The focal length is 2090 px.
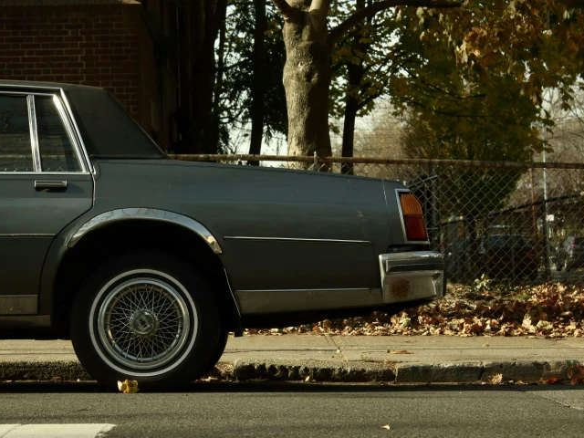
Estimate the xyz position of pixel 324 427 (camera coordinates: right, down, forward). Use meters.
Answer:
(0.14, 0.93, 9.28)

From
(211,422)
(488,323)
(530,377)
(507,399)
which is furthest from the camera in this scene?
(488,323)

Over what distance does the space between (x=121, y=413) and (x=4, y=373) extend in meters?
3.92

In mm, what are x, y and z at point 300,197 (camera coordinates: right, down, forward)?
(48, -119, 11572)

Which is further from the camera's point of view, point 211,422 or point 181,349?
point 181,349

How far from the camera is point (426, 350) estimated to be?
612 inches

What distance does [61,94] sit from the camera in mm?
12061

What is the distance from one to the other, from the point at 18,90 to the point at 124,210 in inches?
46.1

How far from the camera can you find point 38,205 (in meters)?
11.4

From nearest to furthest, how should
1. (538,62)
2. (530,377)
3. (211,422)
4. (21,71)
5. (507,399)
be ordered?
1. (211,422)
2. (507,399)
3. (530,377)
4. (21,71)
5. (538,62)

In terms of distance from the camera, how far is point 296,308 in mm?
11564

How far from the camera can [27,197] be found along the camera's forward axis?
11.4m

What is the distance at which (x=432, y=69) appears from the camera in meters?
48.8

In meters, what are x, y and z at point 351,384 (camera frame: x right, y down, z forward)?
(0.38, 1.06, 13.40)

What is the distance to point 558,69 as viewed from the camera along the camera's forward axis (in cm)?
3970

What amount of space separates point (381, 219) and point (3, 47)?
48.4 ft

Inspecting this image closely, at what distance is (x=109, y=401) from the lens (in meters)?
10.9

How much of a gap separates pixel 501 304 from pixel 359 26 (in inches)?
1170

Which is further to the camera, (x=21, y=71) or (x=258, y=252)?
(x=21, y=71)

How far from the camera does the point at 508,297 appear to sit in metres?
24.0

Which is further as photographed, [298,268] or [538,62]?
[538,62]

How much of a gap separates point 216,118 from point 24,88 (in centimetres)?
3134

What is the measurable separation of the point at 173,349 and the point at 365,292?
3.64 feet
